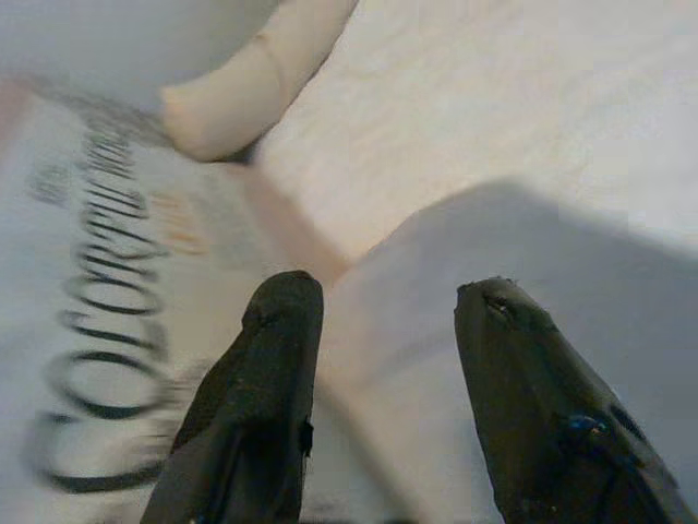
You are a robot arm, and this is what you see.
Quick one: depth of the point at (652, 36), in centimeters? The point at (652, 36) sits about 44.1 centimeters away.
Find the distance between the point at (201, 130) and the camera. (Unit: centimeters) Estimated at 87.5 centimeters.
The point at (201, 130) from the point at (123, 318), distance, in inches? 26.3 inches or so.
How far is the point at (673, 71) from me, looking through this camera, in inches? I'd say 16.1 inches.
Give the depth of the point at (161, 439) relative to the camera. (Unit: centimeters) Roughly 22.6 centimeters from the viewpoint.
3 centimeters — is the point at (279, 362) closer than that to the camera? No.
